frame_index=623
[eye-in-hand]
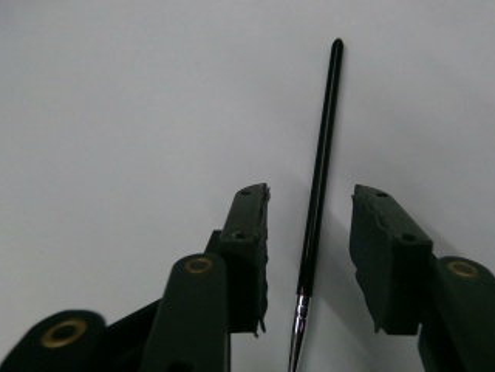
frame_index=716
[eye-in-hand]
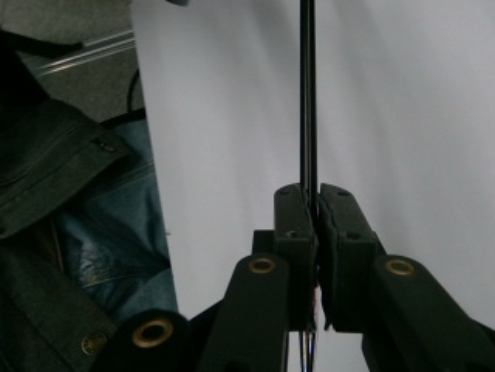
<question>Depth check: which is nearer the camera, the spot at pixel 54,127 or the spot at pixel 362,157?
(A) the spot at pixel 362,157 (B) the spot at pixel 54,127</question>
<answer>(A)</answer>
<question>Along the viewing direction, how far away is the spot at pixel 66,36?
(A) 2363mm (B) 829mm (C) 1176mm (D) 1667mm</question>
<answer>(C)</answer>
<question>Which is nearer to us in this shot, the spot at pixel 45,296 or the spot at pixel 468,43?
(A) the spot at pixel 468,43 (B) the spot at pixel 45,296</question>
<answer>(A)</answer>
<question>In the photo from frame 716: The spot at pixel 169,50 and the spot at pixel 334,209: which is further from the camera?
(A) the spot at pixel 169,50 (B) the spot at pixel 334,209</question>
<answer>(A)</answer>
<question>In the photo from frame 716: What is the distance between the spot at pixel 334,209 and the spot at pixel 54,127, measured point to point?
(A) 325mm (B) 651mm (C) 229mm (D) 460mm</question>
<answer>(A)</answer>
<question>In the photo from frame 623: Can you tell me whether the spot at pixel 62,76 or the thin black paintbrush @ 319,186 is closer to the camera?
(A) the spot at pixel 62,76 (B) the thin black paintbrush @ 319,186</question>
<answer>(B)</answer>
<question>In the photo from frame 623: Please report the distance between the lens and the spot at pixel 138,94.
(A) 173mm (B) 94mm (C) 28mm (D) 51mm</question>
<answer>(A)</answer>
